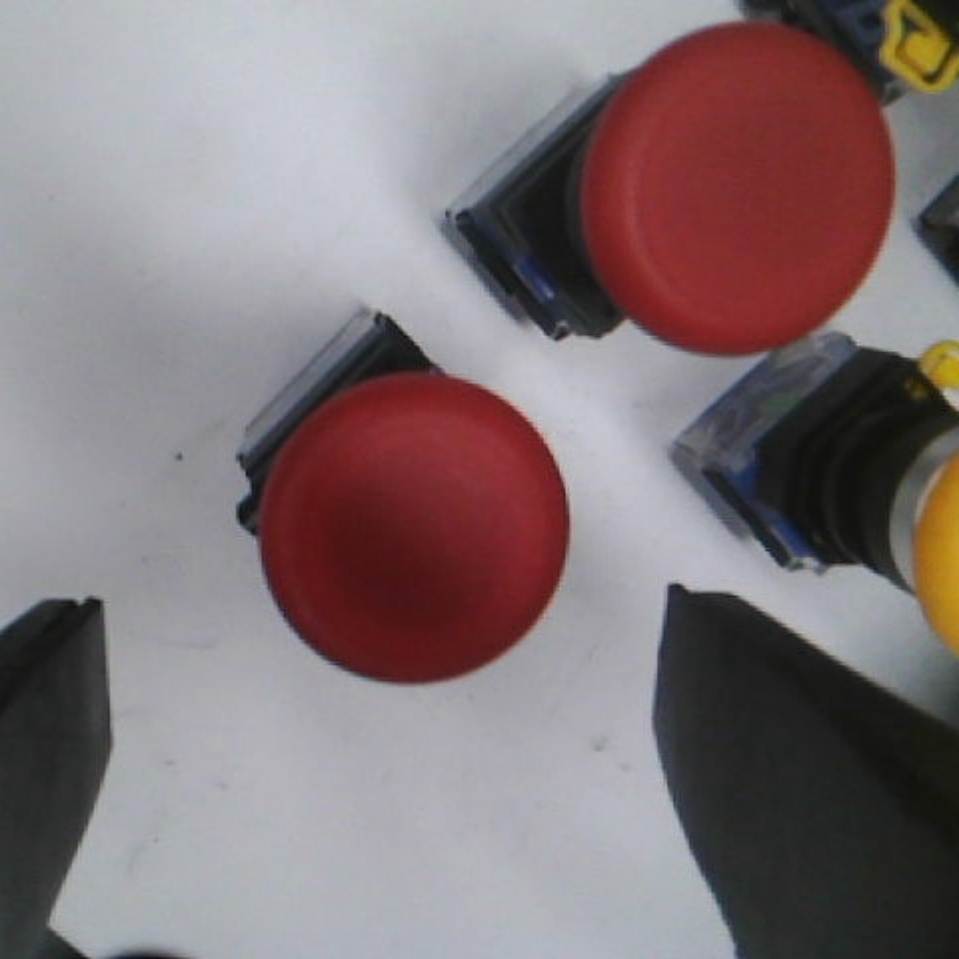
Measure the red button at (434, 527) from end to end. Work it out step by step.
Real span ≈ 3.7 cm
Endpoints: (260, 527), (568, 527)
Apparent span = 568 − 260 = 308 px
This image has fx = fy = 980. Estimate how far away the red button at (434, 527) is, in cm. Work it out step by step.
Distance from the camera = focal length × real span / apparent span = 980 × 3.7 / 308 = 11.8 cm
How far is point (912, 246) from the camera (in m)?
0.199
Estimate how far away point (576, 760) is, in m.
0.209
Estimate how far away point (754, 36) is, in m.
0.113
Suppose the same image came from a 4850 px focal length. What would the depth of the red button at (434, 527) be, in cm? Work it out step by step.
Distance from the camera = focal length × real span / apparent span = 4850 × 3.7 / 308 = 58.3 cm
